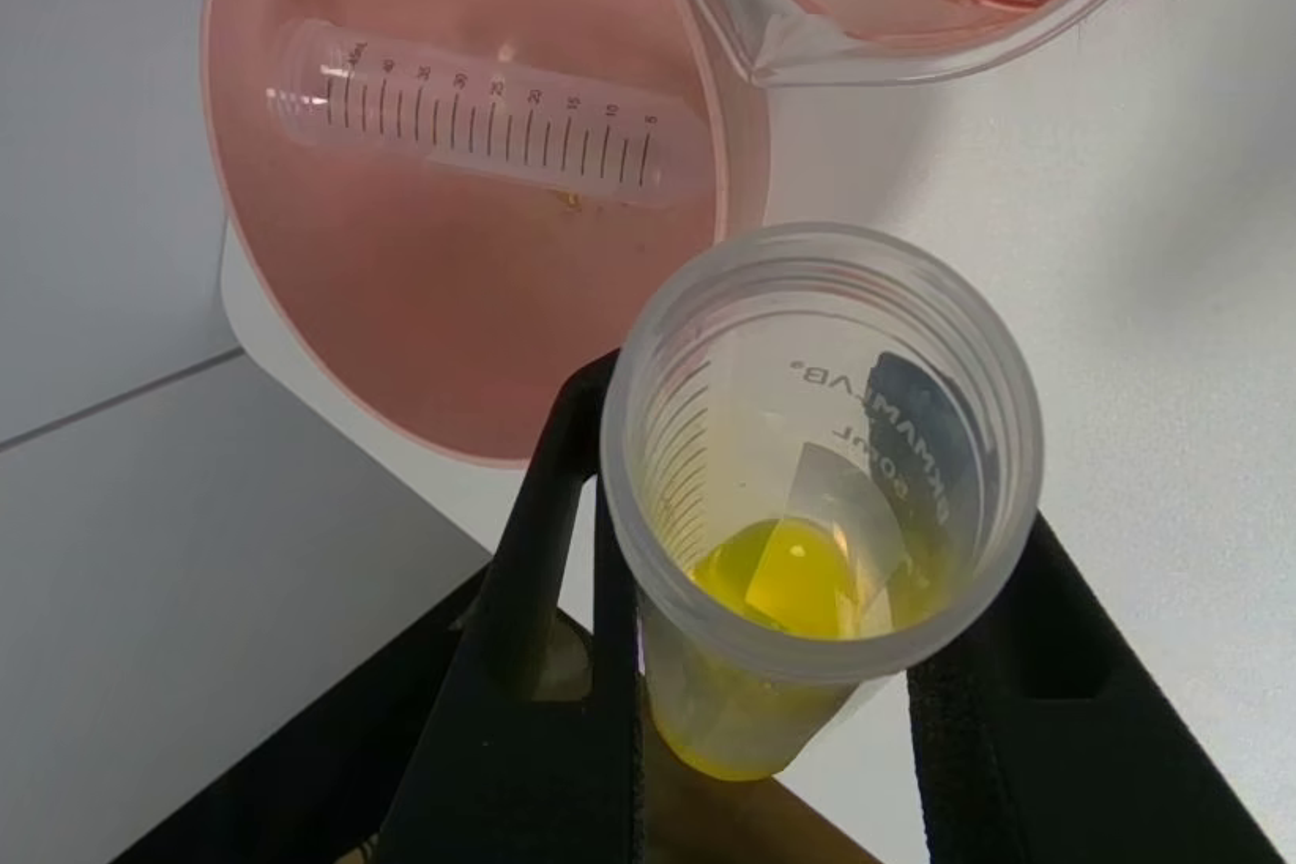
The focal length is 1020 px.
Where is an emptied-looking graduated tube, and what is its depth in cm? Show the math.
Pixel: (511, 120)
Opposite edges: (482, 172), (505, 63)
Size in the image = √((505 − 482)² + (172 − 63)²) = 111 px
Real size ≈ 2.7 cm
Distance = focal length × real size ÷ size in the image = 1020 × 2.7 ÷ 111 = 24.8 cm
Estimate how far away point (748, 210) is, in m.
0.209
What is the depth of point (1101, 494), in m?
0.264
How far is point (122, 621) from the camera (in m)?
0.479
